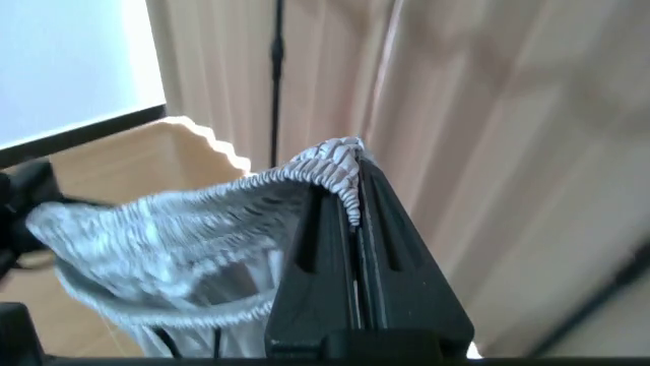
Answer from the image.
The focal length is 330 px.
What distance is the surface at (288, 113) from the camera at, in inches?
Maybe 41.7 inches.
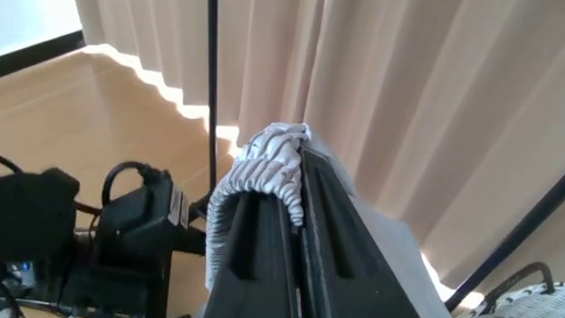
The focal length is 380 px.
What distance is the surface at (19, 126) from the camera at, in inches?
Maybe 55.0 inches.
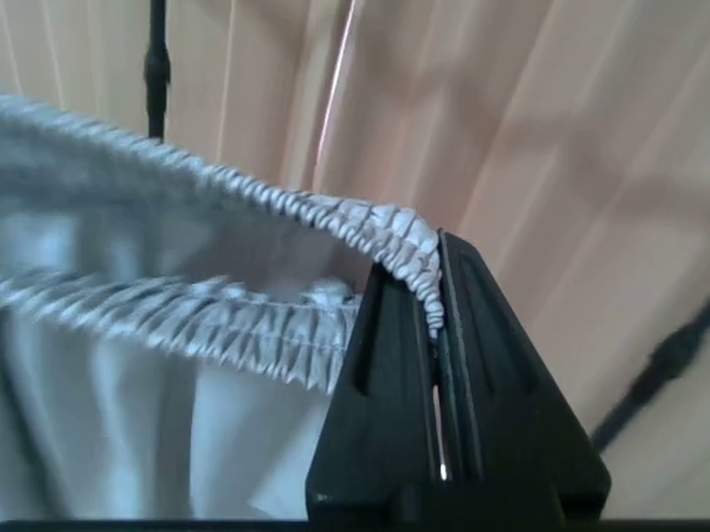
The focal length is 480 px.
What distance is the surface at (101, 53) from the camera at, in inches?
Maybe 33.3 inches.
